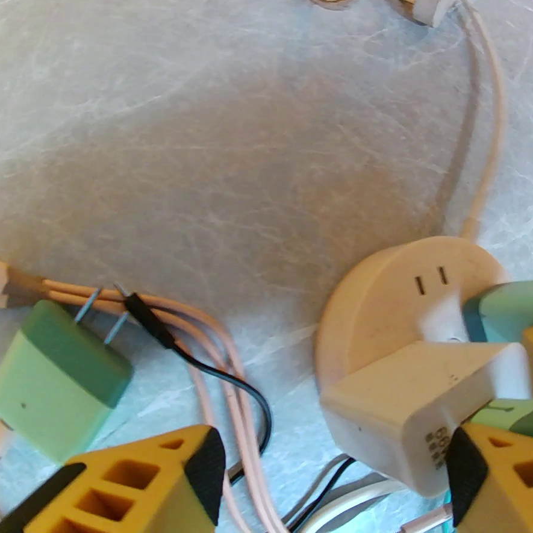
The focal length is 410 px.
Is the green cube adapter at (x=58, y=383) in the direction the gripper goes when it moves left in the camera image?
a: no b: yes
b
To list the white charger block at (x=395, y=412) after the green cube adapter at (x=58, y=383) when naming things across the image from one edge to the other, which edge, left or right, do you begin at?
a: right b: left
b
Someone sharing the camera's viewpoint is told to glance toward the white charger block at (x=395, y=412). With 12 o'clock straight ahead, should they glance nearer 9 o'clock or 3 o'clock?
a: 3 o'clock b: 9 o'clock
a
